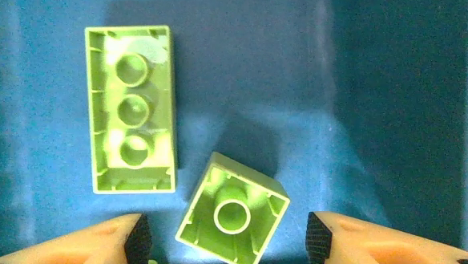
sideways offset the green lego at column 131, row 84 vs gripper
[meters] The lateral move that lines the hand up with the green lego at column 131, row 84 is 0.035 meters to the left.
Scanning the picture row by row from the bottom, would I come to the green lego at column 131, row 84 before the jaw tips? No.
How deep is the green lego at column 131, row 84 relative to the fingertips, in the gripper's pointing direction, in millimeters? The along-axis distance from the fingertips to the green lego at column 131, row 84 works out to 38 millimeters.
